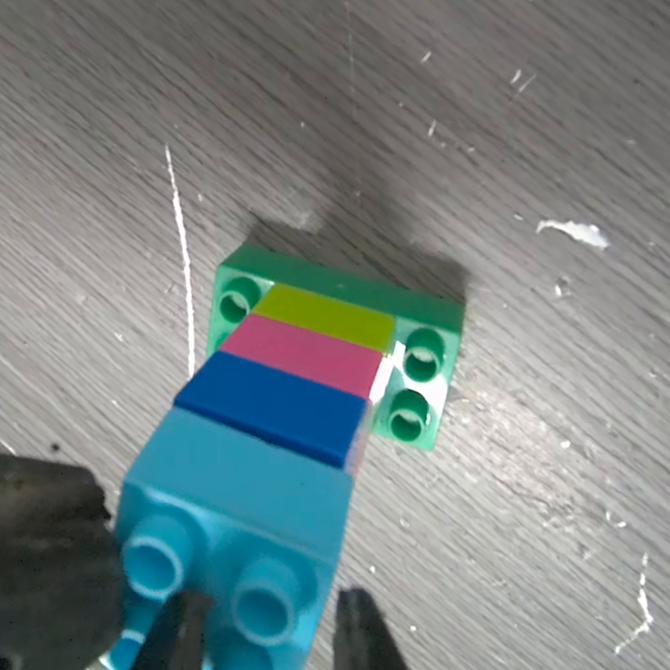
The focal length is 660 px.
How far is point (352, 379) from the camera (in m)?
0.131
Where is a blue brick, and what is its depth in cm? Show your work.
Pixel: (233, 514)
Opposite edges: (117, 537), (324, 607)
Size in the image = √((324 − 117)² + (607 − 537)²) = 219 px
Real size ≈ 3.0 cm
Depth = focal length × real size / size in the image = 660 × 3.0 / 219 = 9.0 cm
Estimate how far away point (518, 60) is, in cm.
15.4
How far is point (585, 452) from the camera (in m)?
0.173
